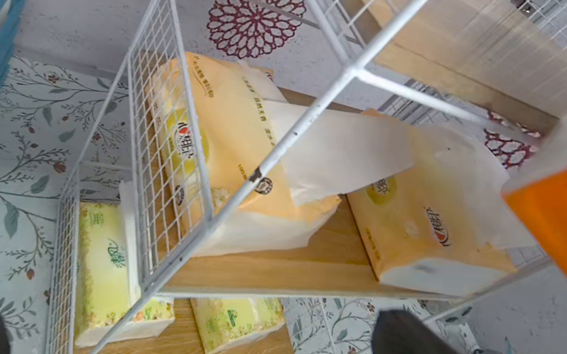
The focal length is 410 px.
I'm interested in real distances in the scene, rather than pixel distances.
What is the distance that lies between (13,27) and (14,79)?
3.78 inches

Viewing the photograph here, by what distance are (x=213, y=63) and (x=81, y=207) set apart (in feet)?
0.81

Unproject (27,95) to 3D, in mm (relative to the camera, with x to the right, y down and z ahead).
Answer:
(-359, -104, 509)

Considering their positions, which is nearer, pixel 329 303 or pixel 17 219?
pixel 17 219

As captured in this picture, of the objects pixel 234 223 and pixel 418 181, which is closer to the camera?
pixel 234 223

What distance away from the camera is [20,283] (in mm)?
404

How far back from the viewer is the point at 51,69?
1.821 feet

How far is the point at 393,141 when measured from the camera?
10.67 inches

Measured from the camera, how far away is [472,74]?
16.5 cm

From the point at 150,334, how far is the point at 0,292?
157 mm

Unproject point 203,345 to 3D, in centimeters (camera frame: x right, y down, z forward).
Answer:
(-9.4, 17.5, 48.7)

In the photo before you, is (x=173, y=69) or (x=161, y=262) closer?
(x=161, y=262)

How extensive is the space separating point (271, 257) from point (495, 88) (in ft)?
0.55

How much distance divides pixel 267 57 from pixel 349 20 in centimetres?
63.1

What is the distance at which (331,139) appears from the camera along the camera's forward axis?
0.26 meters

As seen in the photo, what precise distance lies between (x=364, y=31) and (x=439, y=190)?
235 mm

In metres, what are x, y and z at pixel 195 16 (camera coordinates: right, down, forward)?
(-0.143, -0.246, 0.624)

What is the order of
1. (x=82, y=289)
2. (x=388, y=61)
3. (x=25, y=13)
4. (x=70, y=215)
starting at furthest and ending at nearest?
(x=25, y=13) > (x=70, y=215) > (x=82, y=289) > (x=388, y=61)

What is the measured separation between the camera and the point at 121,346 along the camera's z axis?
1.404ft

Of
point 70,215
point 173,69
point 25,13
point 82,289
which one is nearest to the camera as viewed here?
point 173,69

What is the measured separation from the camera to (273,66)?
0.76 m

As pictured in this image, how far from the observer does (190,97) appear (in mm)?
216

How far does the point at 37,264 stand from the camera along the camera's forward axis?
0.42 metres
